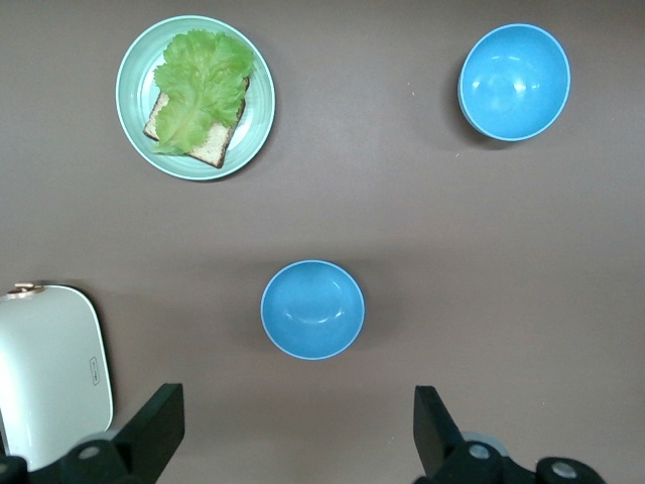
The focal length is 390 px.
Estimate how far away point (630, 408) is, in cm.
59.1
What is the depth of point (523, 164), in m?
0.531
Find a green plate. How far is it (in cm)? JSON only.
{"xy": [137, 91], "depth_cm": 50.1}
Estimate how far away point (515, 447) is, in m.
0.599
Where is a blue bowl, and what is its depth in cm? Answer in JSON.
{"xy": [516, 73], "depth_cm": 50.4}
